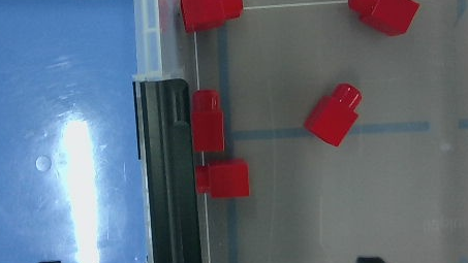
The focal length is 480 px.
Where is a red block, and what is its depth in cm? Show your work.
Pixel: (333, 117)
Opposite edges: (319, 137), (353, 87)
Size in the image = sqrt((353 - 319)^2 + (137 - 87)^2) = 60 px
True size ≈ 5.7 cm
Distance from the camera = focal length * true size / size in the image = 480 * 5.7 / 60 = 45.6 cm
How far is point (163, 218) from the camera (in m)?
0.311
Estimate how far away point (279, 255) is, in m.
0.483
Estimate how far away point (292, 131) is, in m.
0.478
